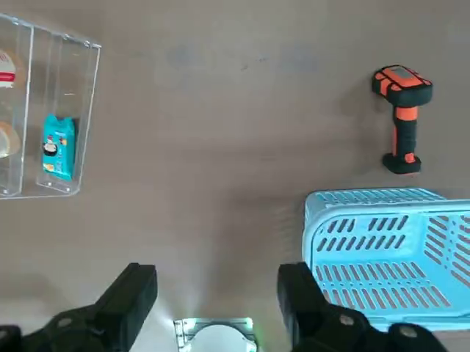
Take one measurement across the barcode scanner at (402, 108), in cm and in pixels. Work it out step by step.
Actual span ≈ 19.5 cm
Opposite edges: (402, 66), (402, 174)
Span in pixels = 174 - 66 = 108 px
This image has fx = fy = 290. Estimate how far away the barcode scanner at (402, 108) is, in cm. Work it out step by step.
Distance = focal length * actual span / span in pixels = 290 * 19.5 / 108 = 52.4 cm
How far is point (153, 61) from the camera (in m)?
0.539
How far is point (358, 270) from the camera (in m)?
0.612
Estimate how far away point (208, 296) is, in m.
0.696
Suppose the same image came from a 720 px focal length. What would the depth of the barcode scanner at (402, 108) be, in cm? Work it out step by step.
Distance = focal length * actual span / span in pixels = 720 * 19.5 / 108 = 130.0 cm
